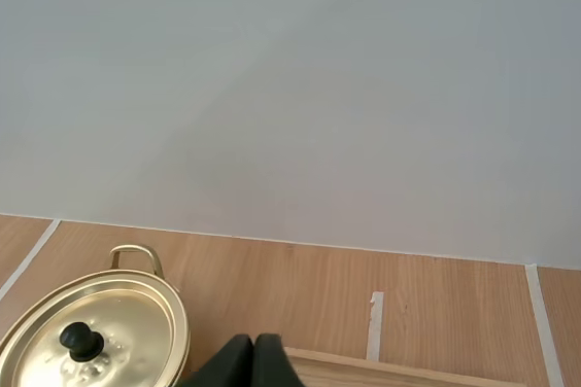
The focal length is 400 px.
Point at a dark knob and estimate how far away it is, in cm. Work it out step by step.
Position in the image: (83, 342)
Edge pixels: (66, 326), (95, 355)
Apparent size = sqrt((95 - 66)^2 + (355 - 326)^2) = 41 px
True size ≈ 3.4 cm
Distance = focal length * true size / apparent size = 400 * 3.4 / 41 = 33.2 cm
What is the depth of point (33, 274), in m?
0.501
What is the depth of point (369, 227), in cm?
45.2
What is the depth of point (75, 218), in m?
0.555
